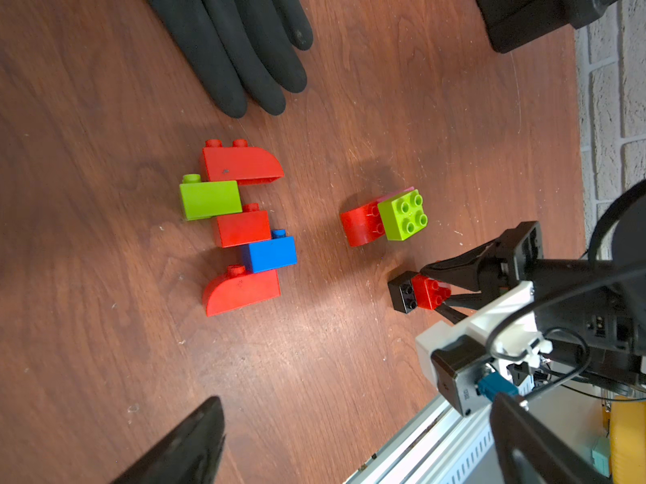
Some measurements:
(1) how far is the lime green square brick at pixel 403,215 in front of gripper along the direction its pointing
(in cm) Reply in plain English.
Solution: The forward distance from the fingertips along the approach axis to the lime green square brick at pixel 403,215 is 14.7 centimeters.
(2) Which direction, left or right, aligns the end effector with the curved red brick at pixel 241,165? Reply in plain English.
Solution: To line up with the curved red brick at pixel 241,165, the gripper must shift left.
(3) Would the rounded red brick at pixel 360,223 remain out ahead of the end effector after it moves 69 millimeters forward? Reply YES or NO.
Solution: YES
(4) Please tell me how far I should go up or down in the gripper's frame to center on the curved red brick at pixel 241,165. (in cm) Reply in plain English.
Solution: In gripper coordinates, the vertical correction needed to align with the curved red brick at pixel 241,165 is 5.3 centimeters up.
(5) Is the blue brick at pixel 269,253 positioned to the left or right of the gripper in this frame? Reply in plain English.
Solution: To reach the blue brick at pixel 269,253, the hand has to go left.
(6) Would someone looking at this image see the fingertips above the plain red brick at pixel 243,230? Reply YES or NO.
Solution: NO.
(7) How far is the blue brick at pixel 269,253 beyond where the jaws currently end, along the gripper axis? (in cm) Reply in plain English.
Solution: The forward distance from the fingertips along the approach axis to the blue brick at pixel 269,253 is 10.3 centimeters.
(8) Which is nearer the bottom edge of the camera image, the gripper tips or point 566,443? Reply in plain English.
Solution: Point 566,443 is closer to the bottom edge than the gripper tips.
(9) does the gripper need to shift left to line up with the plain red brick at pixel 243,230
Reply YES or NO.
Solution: YES
